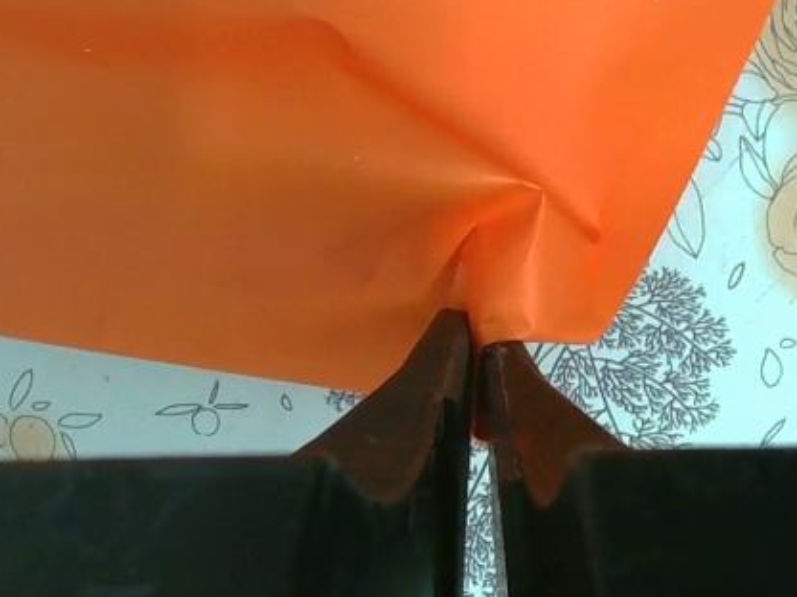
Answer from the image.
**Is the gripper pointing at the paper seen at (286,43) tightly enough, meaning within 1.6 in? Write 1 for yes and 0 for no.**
0

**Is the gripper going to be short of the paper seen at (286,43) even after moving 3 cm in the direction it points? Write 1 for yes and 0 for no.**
1

